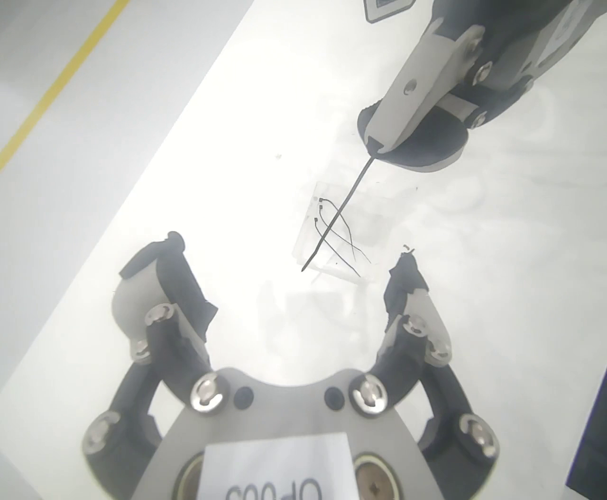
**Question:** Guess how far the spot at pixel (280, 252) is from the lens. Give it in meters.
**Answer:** 0.278

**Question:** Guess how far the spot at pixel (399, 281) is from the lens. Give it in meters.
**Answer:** 0.101

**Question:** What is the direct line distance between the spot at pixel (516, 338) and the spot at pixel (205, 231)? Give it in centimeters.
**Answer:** 38.4

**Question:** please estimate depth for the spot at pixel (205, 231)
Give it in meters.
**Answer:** 0.300

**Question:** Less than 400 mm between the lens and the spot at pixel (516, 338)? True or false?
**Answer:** True

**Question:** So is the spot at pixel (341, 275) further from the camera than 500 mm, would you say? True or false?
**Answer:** False

